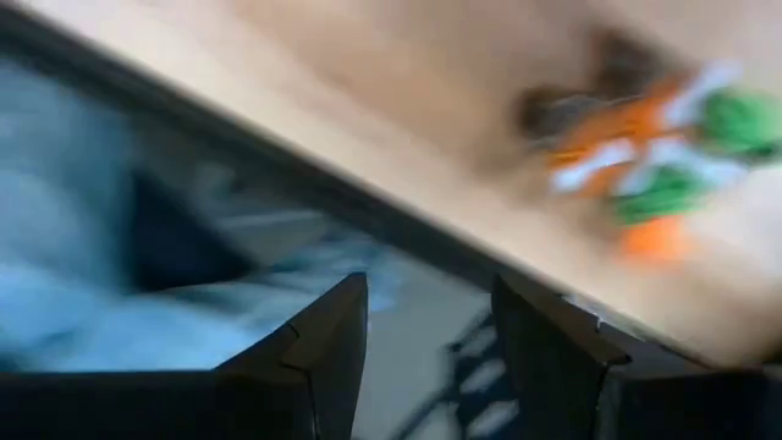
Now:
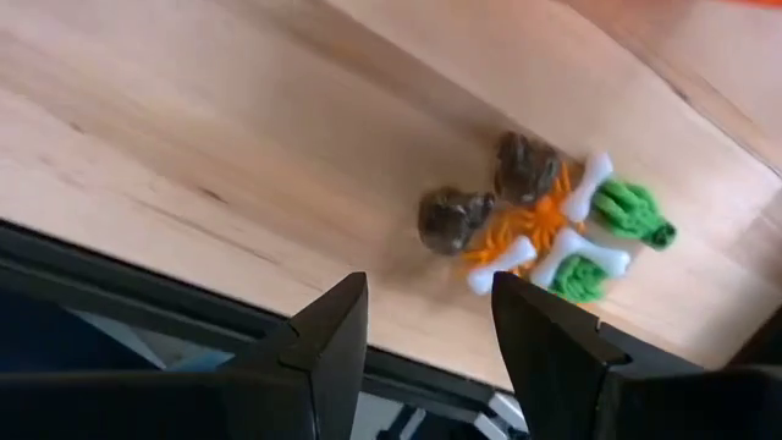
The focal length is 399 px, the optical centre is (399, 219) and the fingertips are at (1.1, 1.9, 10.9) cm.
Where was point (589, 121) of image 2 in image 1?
[714, 25]
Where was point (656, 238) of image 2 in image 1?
[761, 153]
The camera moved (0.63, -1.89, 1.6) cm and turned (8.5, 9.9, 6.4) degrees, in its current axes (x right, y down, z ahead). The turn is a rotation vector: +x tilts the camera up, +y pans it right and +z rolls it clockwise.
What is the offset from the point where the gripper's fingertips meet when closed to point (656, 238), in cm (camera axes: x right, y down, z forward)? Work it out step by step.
Same point in image 1: (761, 153)
Lens distortion: small
Without the rotation = (761, 153) rotated by (-8.5, -9.9, -6.4) degrees = (642, 186)
Parallax in y = 186 - 238 = -52 px
Pixels from centre = 186 - 219 = -33 px
Depth = (focal length × move down - pixels from centre × move ahead) / parallax = (399 × (-1.89) - (-33) × 1.6) / (-52) = (-754.11 - (-52.8)) / (-52) = -701.31 / (-52) = 13.5 cm
Right of the camera = (x - centre x) × depth / focal length = (656 - 399) × 13.5 / 399 = 8.7 cm
Down from the camera = (y - centre y) × depth / focal length = (238 - 219) × 13.5 / 399 = 0.6 cm
Offset = (right, down, depth) - fingertips = (8.7, 0.6, 13.5) - (1.1, 1.9, 10.9) = (7.6, -1.3, 2.6) cm
Would closing now pinch that exact spot? no
